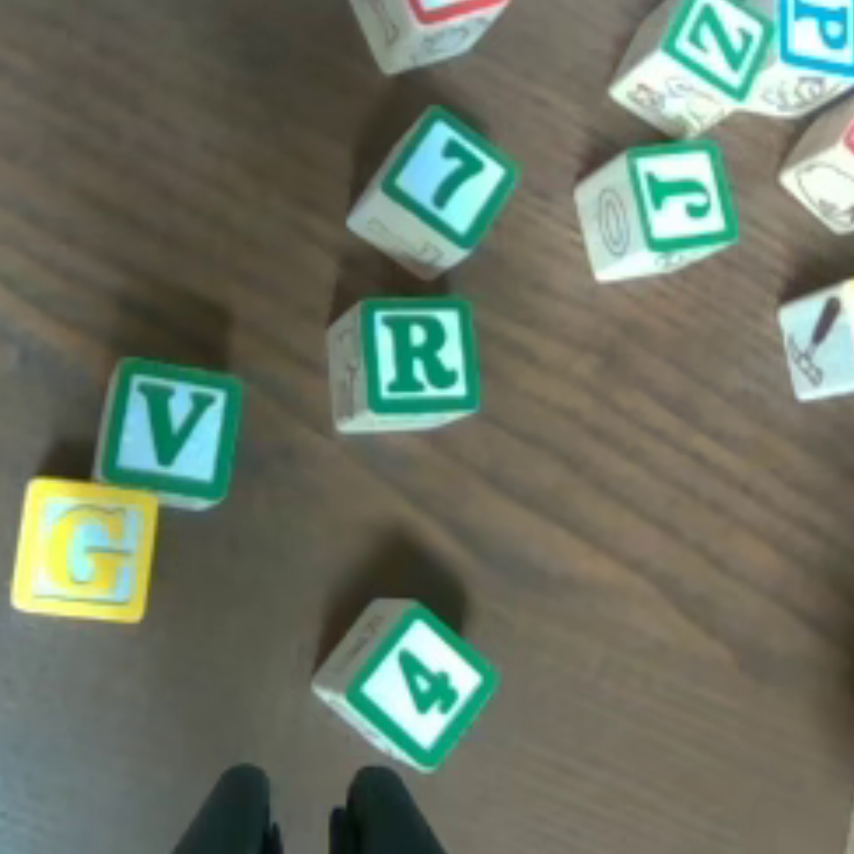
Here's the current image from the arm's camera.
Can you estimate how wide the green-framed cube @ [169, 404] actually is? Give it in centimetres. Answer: Best guess: 3.2 centimetres.
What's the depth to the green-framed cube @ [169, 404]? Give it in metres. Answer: About 0.269 metres.
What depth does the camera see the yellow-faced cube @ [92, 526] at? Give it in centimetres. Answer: 26.1 centimetres, roughly.
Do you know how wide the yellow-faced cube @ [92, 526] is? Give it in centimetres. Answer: Probably around 2.9 centimetres.
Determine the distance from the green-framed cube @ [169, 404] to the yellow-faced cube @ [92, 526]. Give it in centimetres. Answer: About 3.4 centimetres.
